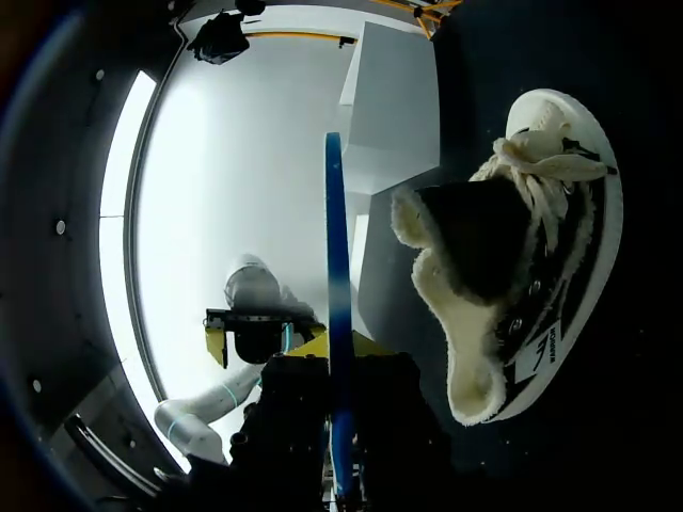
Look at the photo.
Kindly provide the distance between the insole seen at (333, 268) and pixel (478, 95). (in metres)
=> Approximately 0.282 metres
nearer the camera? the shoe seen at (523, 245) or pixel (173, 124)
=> The shoe seen at (523, 245)
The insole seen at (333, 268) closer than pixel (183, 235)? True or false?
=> True
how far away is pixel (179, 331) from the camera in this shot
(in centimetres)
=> Approximately 145.5 centimetres
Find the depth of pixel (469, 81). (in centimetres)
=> Approximately 20.0 centimetres
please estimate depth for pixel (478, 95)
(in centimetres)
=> Approximately 18.8 centimetres
